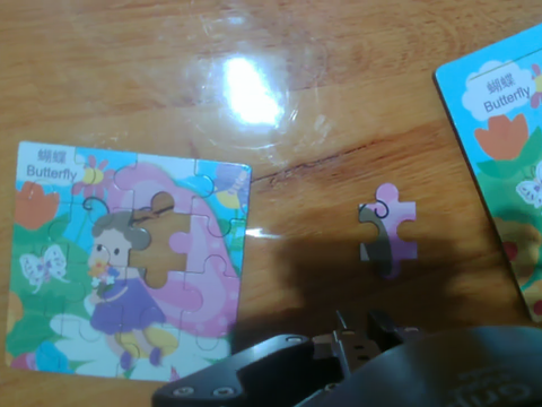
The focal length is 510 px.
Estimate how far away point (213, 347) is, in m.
0.277
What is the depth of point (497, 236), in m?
0.279
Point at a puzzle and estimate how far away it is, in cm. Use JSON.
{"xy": [103, 326], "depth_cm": 27.4}
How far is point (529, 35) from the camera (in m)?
0.271
